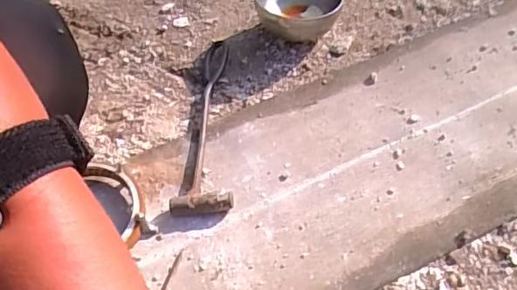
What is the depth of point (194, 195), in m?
0.707
